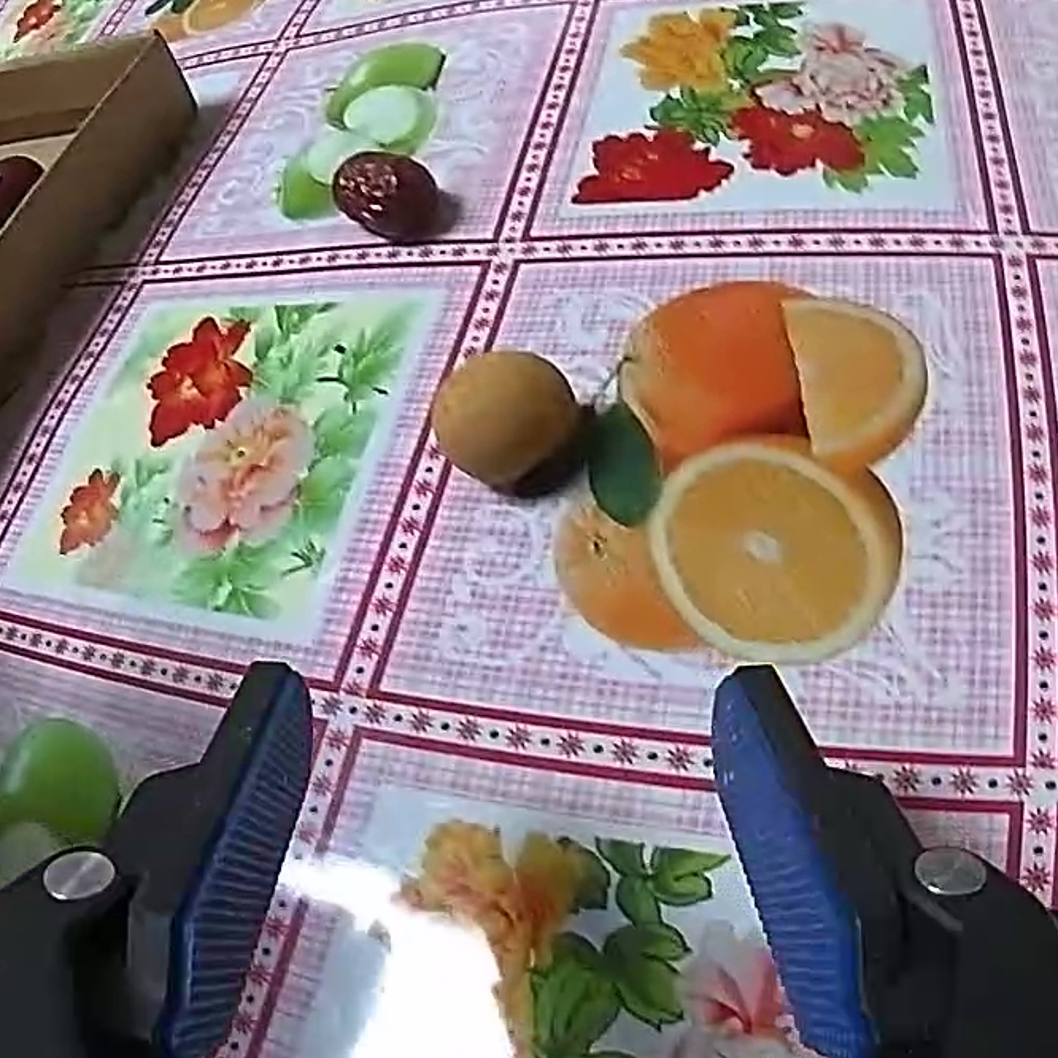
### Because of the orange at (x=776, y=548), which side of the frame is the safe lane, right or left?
left

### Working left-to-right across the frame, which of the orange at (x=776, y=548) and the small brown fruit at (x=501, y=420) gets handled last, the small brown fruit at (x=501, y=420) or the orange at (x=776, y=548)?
the orange

